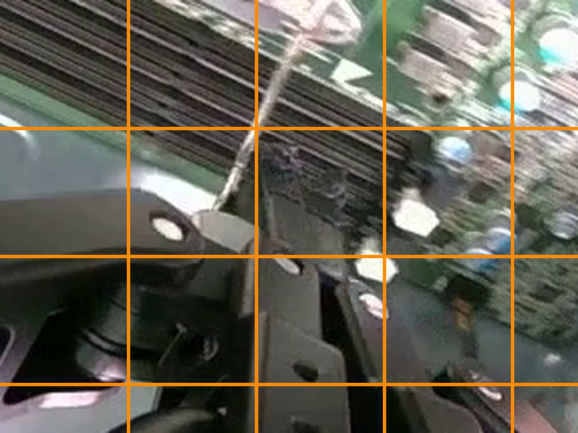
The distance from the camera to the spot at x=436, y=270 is 24.2 cm.
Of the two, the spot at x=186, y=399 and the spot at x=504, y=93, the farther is the spot at x=504, y=93.
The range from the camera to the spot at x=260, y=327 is 9.6 cm.
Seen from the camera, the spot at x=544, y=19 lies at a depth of 18.8 cm.
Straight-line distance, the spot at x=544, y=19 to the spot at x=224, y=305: 11.6 cm.
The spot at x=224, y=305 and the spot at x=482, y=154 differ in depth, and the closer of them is the spot at x=224, y=305.
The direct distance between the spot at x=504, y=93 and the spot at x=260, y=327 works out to 11.8 cm.
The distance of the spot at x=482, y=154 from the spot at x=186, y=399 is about 13.4 cm.
